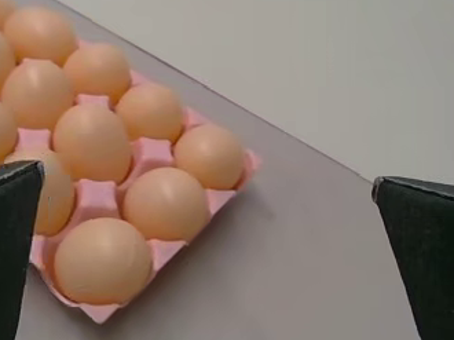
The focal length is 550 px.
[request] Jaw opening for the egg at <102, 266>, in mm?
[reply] 40 millimetres
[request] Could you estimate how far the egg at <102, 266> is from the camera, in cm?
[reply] 21.8 centimetres
